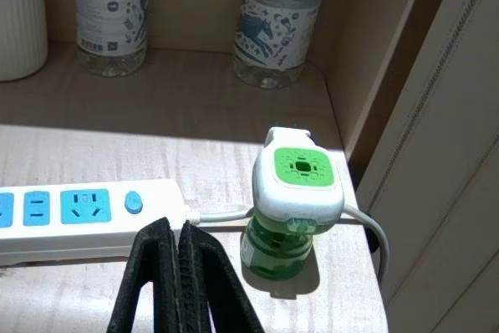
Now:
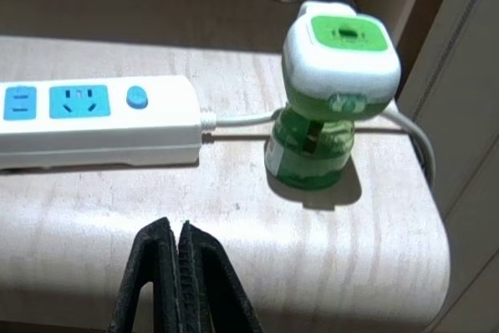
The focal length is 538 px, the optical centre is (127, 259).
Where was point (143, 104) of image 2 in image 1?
[138, 209]
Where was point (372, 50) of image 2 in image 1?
[321, 185]
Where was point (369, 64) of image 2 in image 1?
[318, 198]
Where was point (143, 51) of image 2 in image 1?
[139, 144]
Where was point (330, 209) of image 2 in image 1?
[292, 298]
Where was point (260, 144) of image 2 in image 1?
[237, 235]
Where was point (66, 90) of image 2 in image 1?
[74, 195]
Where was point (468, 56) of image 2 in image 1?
[434, 119]
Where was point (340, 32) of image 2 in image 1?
[297, 165]
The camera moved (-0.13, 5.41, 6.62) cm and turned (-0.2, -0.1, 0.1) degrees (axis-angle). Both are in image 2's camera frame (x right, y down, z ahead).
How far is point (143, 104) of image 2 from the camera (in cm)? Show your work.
In image 1: (138, 209)
Lens distortion: small
With the camera's turn undone = (138, 209) rotated by (0.2, 0.1, -0.1) degrees = (139, 207)
Shift in y = 207 - 104 = 103 px
Pixels from centre = 207 - 259 = -52 px
Depth = (focal length * move down - pixels from centre * move ahead) / shift = (538 * 5.41 - (-52) * 6.62) / 103 = (2910.58 - (-344.24)) / 103 = 3254.82 / 103 = 31.6 cm
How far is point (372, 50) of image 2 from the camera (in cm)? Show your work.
In image 1: (321, 185)
Lens distortion: small
With the camera's turn undone = (321, 185) rotated by (0.2, 0.1, -0.1) degrees = (322, 183)
Shift in y = 183 - 50 = 133 px
Pixels from centre = 183 - 259 = -76 px
Depth = (focal length * move down - pixels from centre * move ahead) / shift = (538 * 5.41 - (-76) * 6.62) / 133 = (2910.58 - (-503.12)) / 133 = 3413.7 / 133 = 25.7 cm
